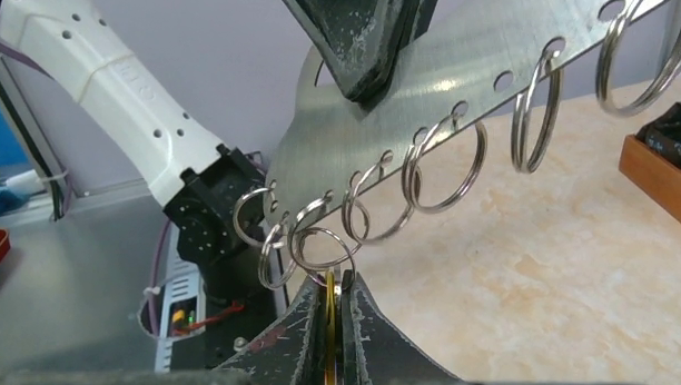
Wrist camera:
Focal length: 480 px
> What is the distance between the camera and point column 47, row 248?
approx. 63.4cm
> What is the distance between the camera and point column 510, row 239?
approx. 51.6cm
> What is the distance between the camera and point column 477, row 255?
approx. 50.4cm
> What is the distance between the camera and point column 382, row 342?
approx. 8.9cm
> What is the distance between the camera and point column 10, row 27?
approx. 38.2cm
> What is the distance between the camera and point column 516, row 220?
approx. 54.0cm
